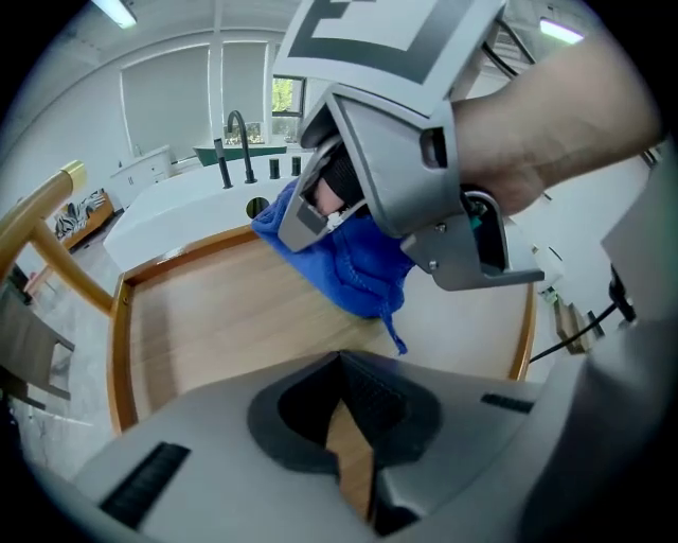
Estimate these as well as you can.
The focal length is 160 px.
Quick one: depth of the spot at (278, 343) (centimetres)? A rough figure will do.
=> 11 cm
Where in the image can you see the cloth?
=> (355, 265)
